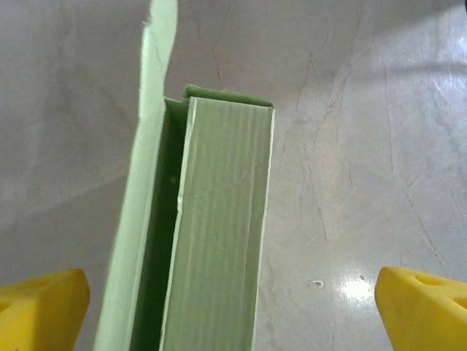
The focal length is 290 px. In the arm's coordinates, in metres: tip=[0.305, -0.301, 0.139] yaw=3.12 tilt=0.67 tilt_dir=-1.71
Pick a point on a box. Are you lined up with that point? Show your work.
Box: at (220, 234)
Going straight down, the gripper lands at: (226, 276)
Gap right in the picture ≈ -0.002 m
Gap up in the picture ≈ 0.017 m
Picture right, in the arm's axes = (cos(yaw), sin(yaw)) = (cos(3.12), sin(3.12)) = (-1.000, 0.022)
Picture up, in the arm's axes = (-sin(yaw), cos(yaw)) = (-0.022, -1.000)
Move = gap right * picture right + gap up * picture up = -0.002 * (-1.000, 0.022) + 0.017 * (-0.022, -1.000) = (0.002, -0.017) m
New position = tip + move = (0.305, -0.301) + (0.002, -0.017) = (0.307, -0.318) m
Distance to move = sqrt(0.002^2 + (-0.017)^2) = 0.017 m
Lined up (within 0.02 m)? 0.017 < 0.02, so yes
